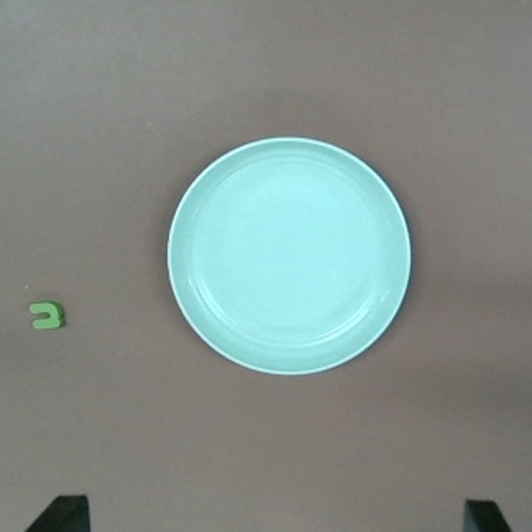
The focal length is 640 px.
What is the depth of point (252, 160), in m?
0.51
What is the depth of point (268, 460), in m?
0.59
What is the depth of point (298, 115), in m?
0.52
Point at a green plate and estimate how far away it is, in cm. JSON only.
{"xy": [288, 253], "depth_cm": 54.0}
